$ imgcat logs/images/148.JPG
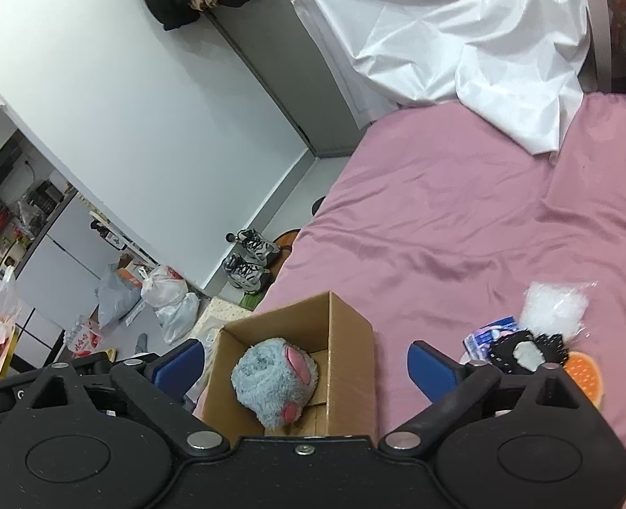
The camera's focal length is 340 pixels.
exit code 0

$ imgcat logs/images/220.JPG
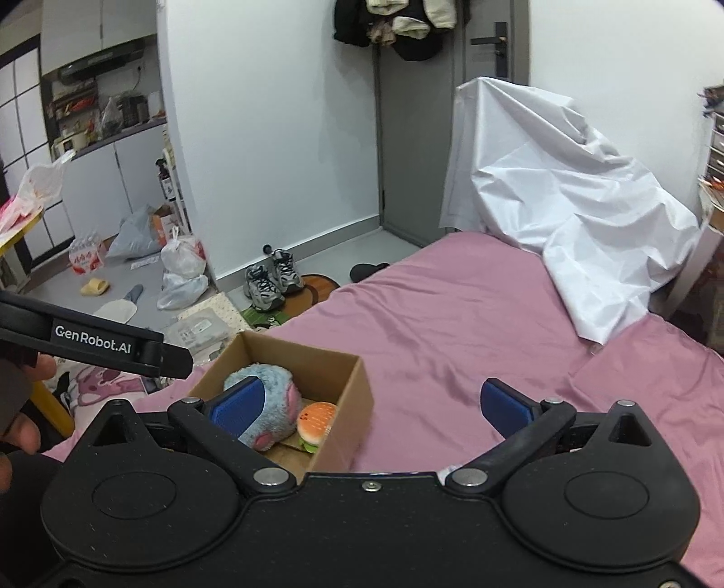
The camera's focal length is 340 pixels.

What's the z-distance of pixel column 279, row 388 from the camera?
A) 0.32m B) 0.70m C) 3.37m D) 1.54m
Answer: A)
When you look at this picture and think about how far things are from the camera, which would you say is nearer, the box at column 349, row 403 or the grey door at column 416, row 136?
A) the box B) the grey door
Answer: A)
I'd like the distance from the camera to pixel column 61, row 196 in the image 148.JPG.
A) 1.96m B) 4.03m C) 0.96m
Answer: A)
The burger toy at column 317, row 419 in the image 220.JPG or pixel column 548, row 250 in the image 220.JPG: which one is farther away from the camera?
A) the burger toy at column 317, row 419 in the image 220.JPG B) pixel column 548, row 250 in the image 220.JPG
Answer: B)
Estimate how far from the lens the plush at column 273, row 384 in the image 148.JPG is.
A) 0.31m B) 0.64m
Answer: A)
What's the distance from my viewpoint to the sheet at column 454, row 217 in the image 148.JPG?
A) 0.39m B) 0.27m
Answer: A)
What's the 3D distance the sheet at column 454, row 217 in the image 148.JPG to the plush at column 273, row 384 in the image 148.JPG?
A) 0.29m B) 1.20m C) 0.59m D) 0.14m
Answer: A)
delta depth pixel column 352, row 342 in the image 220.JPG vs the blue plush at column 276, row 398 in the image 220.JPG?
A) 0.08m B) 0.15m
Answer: B)
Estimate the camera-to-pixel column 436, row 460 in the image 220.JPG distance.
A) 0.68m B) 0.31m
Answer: B)
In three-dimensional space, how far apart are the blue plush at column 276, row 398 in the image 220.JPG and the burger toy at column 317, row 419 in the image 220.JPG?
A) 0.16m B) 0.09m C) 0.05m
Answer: C)
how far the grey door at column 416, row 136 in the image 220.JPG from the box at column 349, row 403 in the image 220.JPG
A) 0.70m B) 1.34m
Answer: B)
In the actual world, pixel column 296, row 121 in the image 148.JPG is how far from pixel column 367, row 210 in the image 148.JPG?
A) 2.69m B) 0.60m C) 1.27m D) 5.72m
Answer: C)
